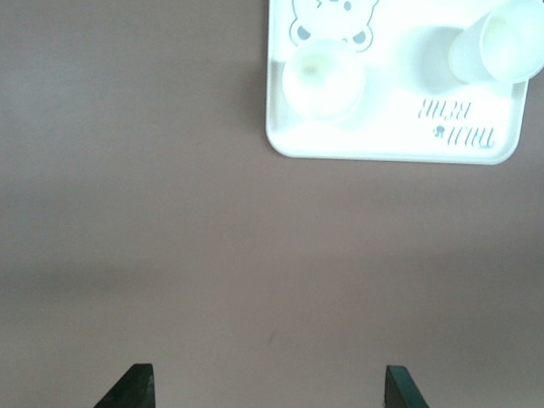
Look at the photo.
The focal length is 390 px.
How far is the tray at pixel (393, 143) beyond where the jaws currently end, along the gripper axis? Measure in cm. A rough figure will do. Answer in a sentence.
The tray at pixel (393, 143) lies ahead of the gripper tips, along the gripper axis, by 32 cm.
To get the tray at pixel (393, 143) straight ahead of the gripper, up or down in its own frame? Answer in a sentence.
In the gripper frame, pointing straight at the tray at pixel (393, 143) requires the gripper to move up.
